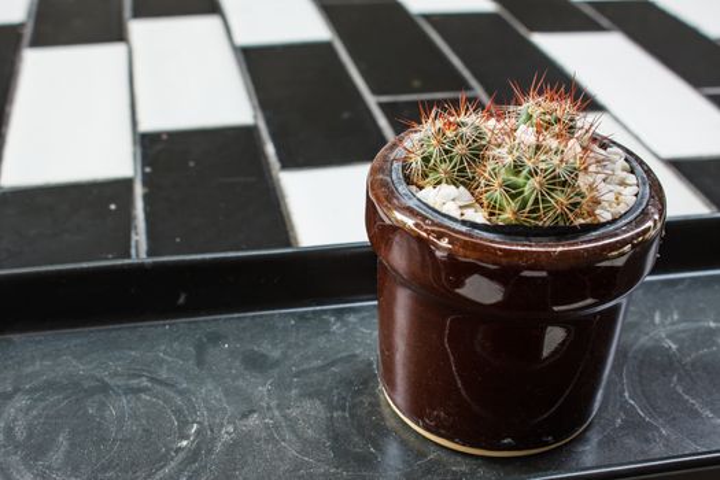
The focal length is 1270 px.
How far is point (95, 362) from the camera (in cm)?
45.7
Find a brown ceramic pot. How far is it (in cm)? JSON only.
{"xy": [501, 314], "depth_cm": 37.8}
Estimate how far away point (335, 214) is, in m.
0.530
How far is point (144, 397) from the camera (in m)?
0.441
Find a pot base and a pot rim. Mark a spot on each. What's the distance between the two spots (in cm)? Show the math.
Pot base: at (476, 450), depth ≈ 41.4 cm
Pot rim: at (513, 242), depth ≈ 36.8 cm
Gap in the image plane ≈ 6.8 cm
Depth gap = 41.4 - 36.8 = 4.6 cm
Straight-line distance = √(gap in the image plane² + depth gap²) = √(6.8² + 4.6²) = 8.2 cm
